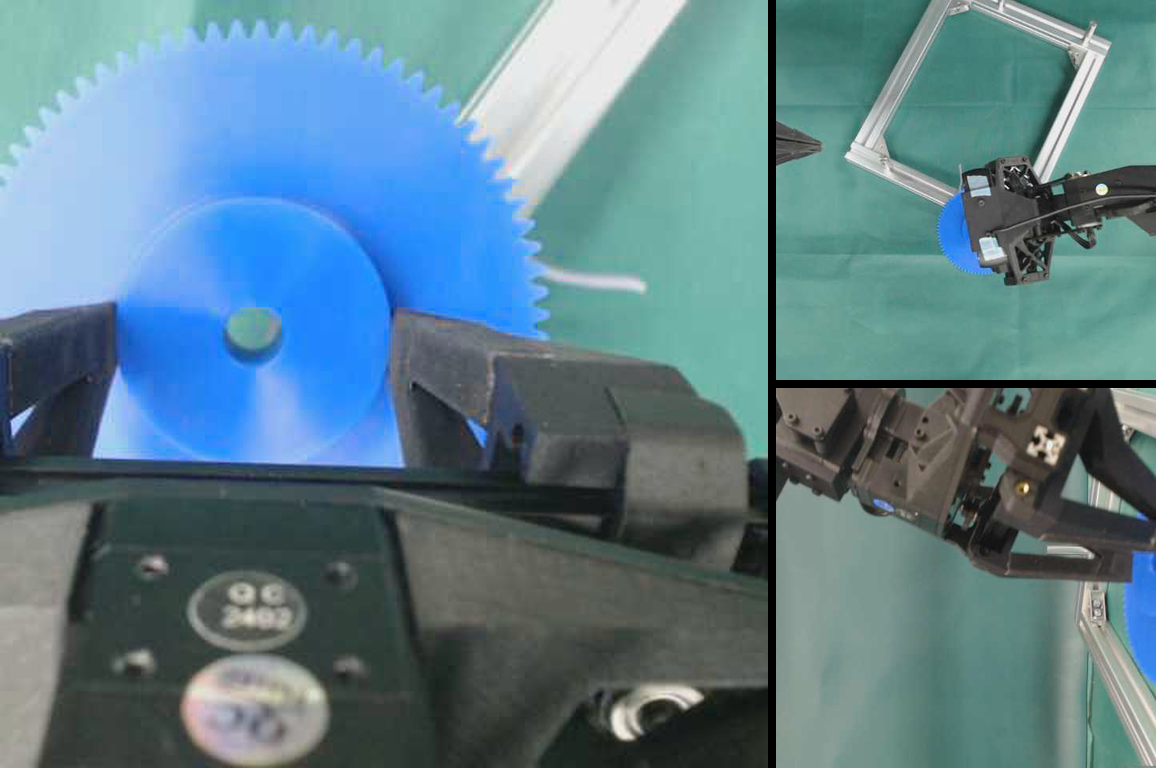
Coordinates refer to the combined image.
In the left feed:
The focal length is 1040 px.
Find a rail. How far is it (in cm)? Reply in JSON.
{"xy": [569, 72], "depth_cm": 30.2}
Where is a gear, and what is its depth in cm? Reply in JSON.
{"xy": [256, 210], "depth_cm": 17.4}
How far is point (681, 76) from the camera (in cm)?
31.1
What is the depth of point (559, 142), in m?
0.302
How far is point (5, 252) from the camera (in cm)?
17.9
